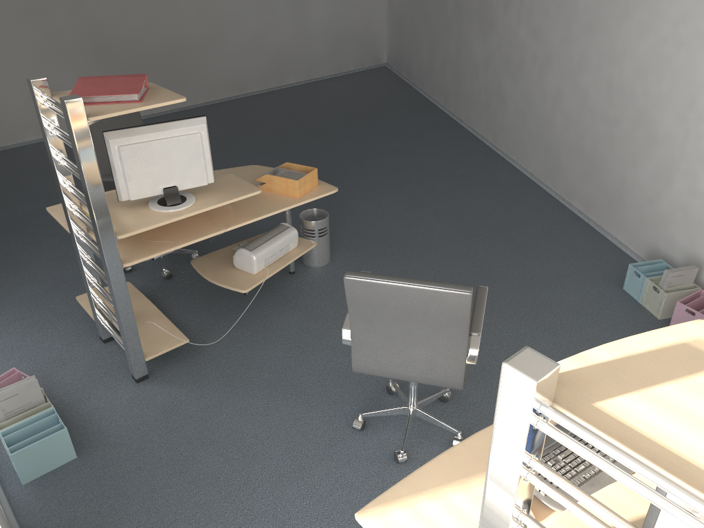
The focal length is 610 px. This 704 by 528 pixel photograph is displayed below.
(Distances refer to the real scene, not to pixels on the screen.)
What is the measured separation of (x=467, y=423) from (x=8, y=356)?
265 cm

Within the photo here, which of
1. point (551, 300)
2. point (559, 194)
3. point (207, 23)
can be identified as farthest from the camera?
point (207, 23)

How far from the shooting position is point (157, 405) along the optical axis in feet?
10.5

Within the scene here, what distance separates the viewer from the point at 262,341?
3665mm

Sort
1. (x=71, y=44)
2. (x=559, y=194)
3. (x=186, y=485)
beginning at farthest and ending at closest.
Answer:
1. (x=71, y=44)
2. (x=559, y=194)
3. (x=186, y=485)

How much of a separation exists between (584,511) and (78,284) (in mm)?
3921

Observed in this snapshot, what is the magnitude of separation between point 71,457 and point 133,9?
570 cm

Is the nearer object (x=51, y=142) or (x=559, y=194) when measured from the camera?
(x=51, y=142)

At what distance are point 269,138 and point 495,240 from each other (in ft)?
10.4

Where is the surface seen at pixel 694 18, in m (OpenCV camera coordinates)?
(2.05, -1.47, 3.65)

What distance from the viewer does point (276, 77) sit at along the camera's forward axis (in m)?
8.55

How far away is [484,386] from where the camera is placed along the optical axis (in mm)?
3302

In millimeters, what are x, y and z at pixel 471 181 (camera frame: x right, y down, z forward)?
(1123, -775, 5706)

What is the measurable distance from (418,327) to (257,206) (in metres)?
1.54

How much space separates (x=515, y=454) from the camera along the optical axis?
44.6 inches

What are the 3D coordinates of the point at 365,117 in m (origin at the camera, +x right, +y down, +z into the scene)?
(0.16, -1.79, 7.43)

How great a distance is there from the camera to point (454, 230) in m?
4.86

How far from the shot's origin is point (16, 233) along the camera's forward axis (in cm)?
492

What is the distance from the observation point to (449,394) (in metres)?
3.18

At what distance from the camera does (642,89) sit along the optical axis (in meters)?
4.16

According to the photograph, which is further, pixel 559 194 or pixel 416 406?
pixel 559 194

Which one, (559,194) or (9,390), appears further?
(559,194)

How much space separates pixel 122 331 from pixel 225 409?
2.22 feet
